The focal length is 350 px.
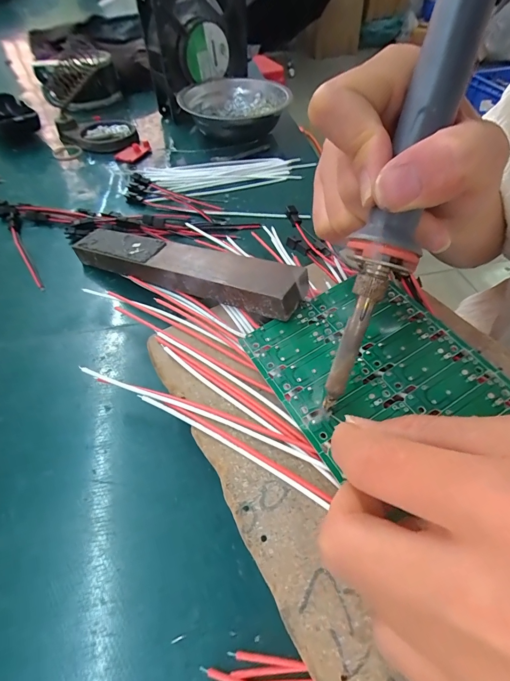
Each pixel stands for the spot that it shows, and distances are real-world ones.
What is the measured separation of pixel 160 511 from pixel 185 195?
277 millimetres

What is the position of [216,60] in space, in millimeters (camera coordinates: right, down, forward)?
(-46, -333, 417)

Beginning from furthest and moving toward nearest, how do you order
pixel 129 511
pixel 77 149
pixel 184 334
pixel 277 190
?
pixel 77 149 → pixel 277 190 → pixel 184 334 → pixel 129 511

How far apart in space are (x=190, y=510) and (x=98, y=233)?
21.4 centimetres

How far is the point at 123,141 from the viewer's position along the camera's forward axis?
407 mm

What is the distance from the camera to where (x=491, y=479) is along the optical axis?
8.1 cm

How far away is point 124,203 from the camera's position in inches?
13.18

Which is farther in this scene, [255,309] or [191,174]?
[191,174]

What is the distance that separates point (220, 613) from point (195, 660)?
0.017m

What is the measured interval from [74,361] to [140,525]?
0.111 metres

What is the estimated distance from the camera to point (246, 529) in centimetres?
14.1

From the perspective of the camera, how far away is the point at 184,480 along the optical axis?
179 millimetres

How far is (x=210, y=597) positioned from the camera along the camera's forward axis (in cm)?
14.9

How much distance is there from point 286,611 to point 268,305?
12.9 centimetres

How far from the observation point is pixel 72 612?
14.6cm

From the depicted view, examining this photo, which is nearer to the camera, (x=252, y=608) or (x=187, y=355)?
(x=252, y=608)

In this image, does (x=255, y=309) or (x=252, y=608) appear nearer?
(x=252, y=608)

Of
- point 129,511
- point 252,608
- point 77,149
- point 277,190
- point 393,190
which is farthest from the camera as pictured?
point 77,149

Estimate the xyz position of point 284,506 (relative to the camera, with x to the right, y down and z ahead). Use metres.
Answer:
(0.012, 0.069, 0.146)

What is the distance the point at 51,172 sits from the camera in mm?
367

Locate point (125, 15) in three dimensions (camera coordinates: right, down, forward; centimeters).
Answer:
(-24.9, -62.7, 67.7)

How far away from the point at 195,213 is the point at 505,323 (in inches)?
10.40

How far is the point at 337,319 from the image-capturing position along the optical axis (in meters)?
0.186
